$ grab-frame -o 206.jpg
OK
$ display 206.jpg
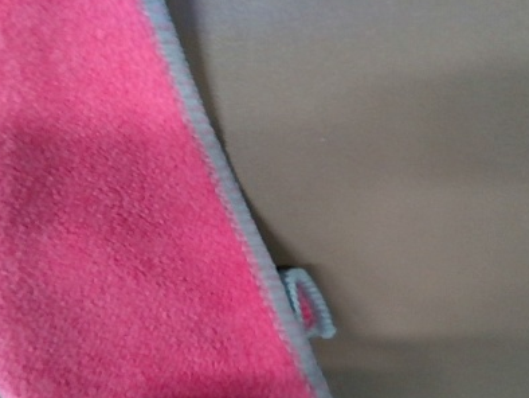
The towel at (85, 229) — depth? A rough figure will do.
16 centimeters

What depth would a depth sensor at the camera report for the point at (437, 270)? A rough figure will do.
16 centimeters

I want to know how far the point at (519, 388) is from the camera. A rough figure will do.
16 centimeters

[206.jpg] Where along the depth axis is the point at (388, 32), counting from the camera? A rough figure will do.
14 centimeters

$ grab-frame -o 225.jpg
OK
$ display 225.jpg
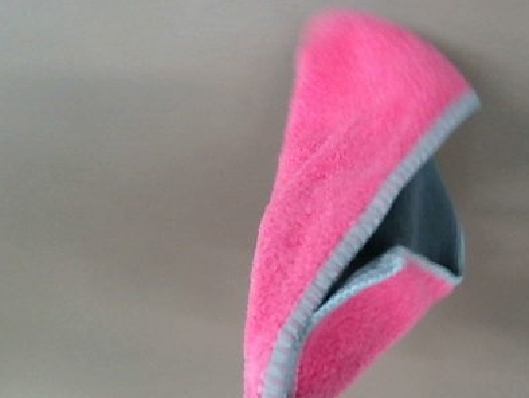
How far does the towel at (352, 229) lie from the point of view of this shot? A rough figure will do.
16 centimeters

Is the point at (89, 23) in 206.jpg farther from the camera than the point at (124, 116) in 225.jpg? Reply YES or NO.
NO

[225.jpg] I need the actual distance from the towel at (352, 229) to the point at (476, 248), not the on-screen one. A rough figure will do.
16 centimeters

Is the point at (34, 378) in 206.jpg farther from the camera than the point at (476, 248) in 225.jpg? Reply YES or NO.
NO

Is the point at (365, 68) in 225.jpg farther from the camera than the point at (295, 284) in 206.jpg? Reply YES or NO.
YES

